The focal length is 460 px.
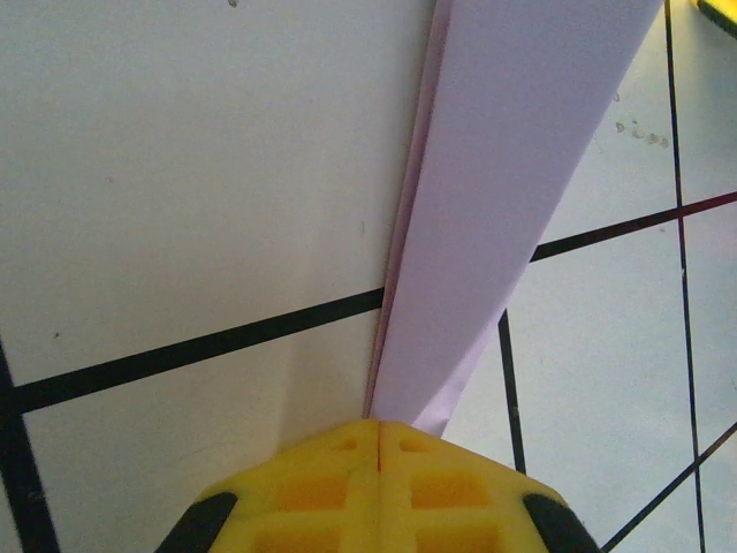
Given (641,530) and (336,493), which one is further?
(641,530)

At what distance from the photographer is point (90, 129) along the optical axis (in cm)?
6.7

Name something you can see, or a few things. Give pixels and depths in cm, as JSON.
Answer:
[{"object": "paper", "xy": [507, 173], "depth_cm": 11.1}]

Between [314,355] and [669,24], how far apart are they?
0.170m

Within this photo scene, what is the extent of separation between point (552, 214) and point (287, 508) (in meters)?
0.095

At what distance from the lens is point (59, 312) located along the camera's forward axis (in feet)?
0.216

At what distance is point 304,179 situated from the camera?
0.086 meters

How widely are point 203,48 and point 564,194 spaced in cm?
10.0

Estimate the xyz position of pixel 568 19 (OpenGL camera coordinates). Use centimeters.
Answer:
(5.3, 6.8, -11.8)

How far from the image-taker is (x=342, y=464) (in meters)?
0.073

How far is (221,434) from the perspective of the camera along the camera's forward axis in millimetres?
79

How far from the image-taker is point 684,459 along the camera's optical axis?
0.175 m

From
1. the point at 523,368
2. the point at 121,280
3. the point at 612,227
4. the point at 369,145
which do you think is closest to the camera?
the point at 121,280

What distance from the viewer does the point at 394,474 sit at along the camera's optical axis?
7.0 centimetres

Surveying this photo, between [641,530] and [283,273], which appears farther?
[641,530]

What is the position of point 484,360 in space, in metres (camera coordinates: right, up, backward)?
(0.029, -0.020, -0.114)

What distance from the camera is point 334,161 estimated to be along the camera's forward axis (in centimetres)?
8.9

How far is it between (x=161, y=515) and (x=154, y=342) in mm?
29
